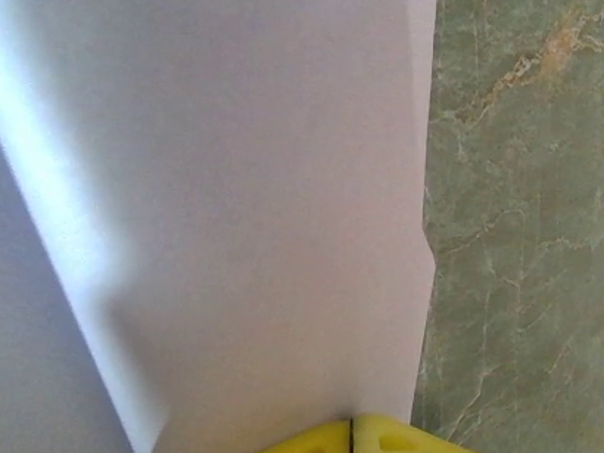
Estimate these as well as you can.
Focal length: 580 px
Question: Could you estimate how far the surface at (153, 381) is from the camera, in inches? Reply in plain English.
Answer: The camera sees the surface at (153, 381) at a depth of 2.7 inches.

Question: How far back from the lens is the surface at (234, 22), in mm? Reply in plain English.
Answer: From where the picture was taken, the surface at (234, 22) is about 65 millimetres away.

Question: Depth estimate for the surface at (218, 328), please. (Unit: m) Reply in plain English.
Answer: From where the picture was taken, the surface at (218, 328) is about 0.072 metres away.

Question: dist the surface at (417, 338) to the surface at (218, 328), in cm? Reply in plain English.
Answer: Measured point to point, the surface at (417, 338) and the surface at (218, 328) are 4.5 centimetres apart.

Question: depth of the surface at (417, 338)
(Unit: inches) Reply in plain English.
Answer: The camera sees the surface at (417, 338) at a depth of 4.1 inches.

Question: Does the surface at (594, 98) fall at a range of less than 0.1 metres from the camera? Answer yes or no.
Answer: no

